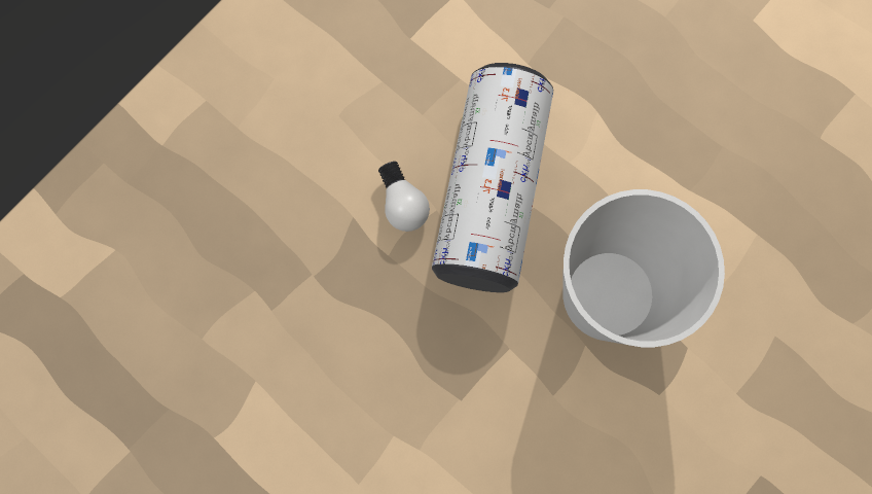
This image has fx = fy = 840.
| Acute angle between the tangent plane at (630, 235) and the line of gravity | 8° |
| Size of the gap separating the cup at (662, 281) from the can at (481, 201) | 0.026 m |
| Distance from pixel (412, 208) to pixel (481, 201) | 0.049 m |
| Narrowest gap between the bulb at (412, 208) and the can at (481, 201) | 0.011 m |
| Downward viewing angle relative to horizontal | 78° |
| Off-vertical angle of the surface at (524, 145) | 56° |
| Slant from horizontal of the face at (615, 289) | 0° |
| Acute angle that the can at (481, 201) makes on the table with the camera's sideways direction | 79° |
